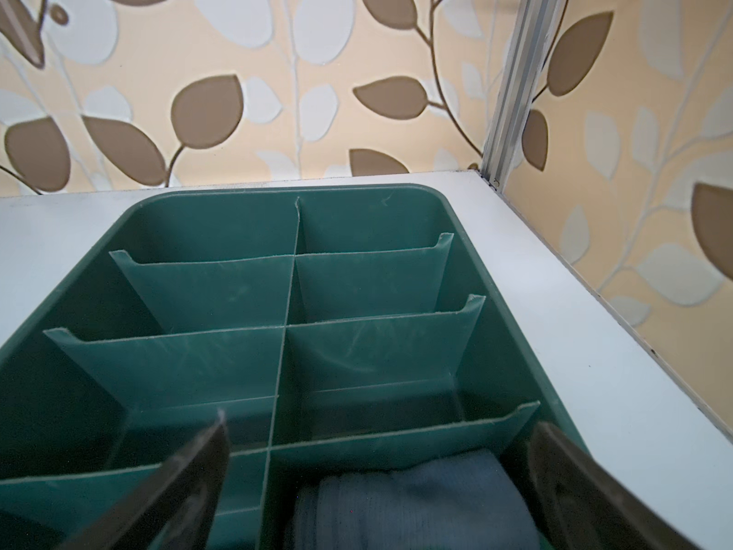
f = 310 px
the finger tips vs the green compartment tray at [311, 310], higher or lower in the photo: Lower
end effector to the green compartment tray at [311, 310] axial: 138 millimeters
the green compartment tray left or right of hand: Left
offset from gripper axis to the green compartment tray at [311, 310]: Left 49 millimeters, then down 48 millimeters
